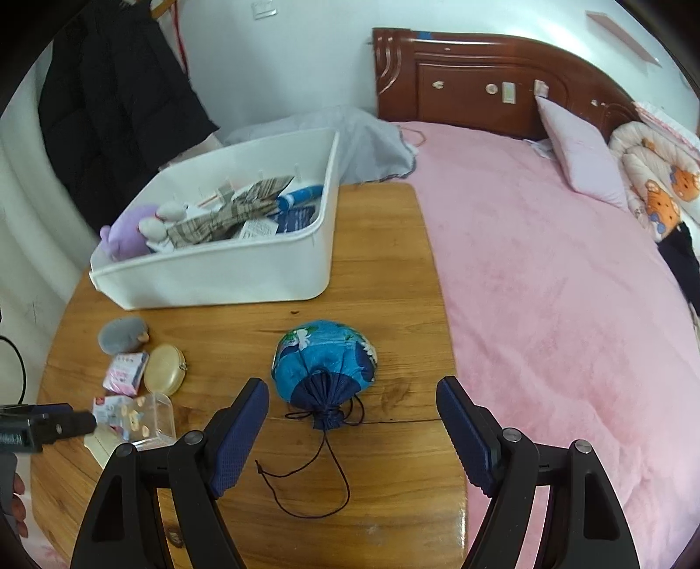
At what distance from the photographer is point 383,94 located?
66.8 cm

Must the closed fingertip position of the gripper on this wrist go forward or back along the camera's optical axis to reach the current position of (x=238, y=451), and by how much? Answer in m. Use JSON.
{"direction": "back", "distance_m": 0.052}

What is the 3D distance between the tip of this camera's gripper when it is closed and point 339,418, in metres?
0.057

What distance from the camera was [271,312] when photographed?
25.2 centimetres

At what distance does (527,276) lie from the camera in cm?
38.1

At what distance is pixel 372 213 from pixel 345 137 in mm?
393

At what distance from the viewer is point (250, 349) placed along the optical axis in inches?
9.25

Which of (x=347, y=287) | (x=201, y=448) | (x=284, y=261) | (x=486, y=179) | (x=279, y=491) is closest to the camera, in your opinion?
(x=201, y=448)

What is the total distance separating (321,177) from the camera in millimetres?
363

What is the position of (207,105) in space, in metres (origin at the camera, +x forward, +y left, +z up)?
(0.722, 0.560, 0.792)

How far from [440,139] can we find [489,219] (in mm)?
368

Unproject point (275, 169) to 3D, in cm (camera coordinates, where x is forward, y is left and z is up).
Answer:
(35.7, 11.4, 20.8)

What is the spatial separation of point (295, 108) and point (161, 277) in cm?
91.6

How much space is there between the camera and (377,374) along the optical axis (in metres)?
0.206

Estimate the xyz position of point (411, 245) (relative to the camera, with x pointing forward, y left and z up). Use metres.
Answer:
(0.283, -0.064, 0.069)

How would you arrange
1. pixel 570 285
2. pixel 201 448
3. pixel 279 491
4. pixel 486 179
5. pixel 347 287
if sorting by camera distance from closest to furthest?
pixel 201 448 < pixel 279 491 < pixel 347 287 < pixel 570 285 < pixel 486 179

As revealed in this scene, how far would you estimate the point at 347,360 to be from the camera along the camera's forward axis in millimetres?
170

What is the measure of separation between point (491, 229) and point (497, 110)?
61.2cm

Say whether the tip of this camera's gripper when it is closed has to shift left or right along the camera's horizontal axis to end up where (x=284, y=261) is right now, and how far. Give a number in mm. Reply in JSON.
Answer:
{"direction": "left", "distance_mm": 53}

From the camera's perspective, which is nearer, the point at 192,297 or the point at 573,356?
the point at 192,297

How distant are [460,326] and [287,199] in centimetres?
27.6

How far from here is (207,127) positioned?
46.3 centimetres

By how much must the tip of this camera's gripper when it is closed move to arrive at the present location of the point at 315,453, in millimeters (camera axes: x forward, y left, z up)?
(45, 27, -67)

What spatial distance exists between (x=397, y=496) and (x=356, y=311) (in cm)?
15.7

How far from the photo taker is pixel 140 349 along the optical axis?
0.233 meters

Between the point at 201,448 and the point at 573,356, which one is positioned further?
the point at 573,356

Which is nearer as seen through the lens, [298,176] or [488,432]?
[488,432]
